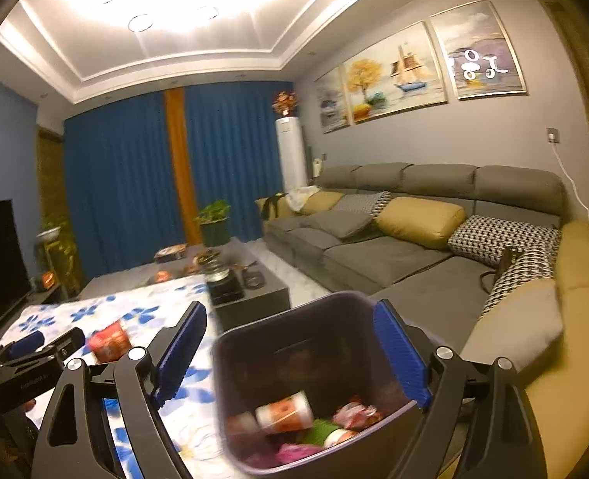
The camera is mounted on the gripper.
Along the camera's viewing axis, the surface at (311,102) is 3.01 m out.
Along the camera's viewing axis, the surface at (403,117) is 1.76 m out.
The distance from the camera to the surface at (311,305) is 0.35 m.
